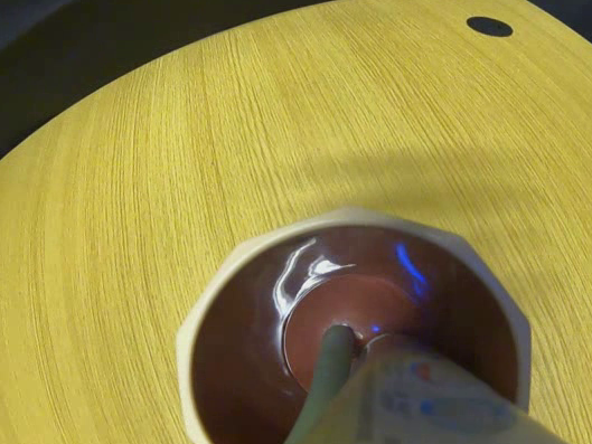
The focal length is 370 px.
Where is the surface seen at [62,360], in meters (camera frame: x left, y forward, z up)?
(0.206, 0.234, -0.114)

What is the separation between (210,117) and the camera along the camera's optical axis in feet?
0.97

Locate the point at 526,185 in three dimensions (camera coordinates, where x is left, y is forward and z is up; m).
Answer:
(-0.161, 0.217, 0.038)

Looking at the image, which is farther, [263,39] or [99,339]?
[263,39]

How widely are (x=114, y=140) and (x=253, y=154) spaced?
0.15 metres

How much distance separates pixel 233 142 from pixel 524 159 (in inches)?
8.74

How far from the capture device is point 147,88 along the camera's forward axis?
1.096 ft

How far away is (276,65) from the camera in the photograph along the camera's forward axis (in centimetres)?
30.8

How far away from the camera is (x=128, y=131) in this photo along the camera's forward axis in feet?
1.02

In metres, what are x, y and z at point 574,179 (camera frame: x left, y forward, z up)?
(-0.205, 0.211, 0.049)

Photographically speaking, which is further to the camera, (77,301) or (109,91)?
(109,91)

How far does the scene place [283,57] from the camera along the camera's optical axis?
1.022ft

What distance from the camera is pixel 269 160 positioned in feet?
0.86

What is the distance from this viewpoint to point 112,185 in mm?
289

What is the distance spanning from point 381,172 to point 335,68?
0.13 m

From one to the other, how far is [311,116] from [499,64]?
0.19m

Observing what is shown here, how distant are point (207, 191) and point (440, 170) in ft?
0.55

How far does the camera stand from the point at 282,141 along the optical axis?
26.8cm

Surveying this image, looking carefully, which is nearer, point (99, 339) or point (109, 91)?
point (99, 339)

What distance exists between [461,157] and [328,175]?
9.7 centimetres

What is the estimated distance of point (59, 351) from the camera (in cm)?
23.7
